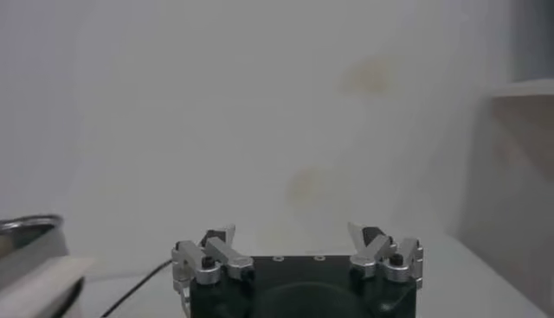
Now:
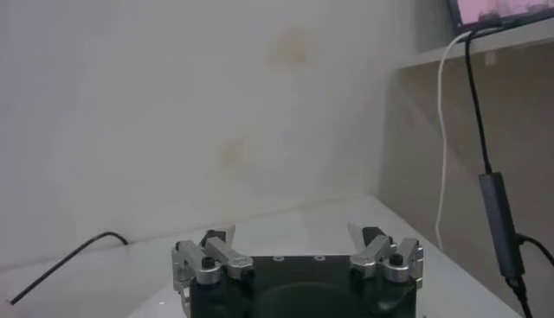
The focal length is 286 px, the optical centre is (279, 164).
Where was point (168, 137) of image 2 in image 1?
[238, 165]
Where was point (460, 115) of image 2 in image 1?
out of view
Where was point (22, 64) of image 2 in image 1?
[113, 94]
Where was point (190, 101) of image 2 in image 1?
[262, 130]
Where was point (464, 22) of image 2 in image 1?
out of view
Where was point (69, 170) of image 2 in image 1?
[146, 192]
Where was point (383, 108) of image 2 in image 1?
[470, 141]
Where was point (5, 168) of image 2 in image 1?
[93, 186]
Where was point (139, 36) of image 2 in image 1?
[217, 67]
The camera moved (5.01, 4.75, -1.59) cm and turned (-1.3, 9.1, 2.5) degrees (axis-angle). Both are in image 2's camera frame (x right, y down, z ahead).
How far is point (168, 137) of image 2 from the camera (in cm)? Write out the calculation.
Match in image 1: (238, 165)
Lens distortion: small
Corrected for the turn = (238, 165) rotated by (1.3, -9.1, -2.5) degrees = (190, 161)
Shift in y = 161 − 137 = 24 px
Pixels from centre = 161 − 164 = -3 px
Depth = (focal length × move down − pixels from centre × move ahead) ÷ shift = (286 × 4.75 − (-3) × (-1.59)) ÷ 24 = (1358.5 − 4.77) ÷ 24 = 1353.73 ÷ 24 = 56.4 cm
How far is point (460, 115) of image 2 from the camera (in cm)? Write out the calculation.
Match in image 1: out of view, so can't triangulate
Depth by eye ≈ 59.9 cm
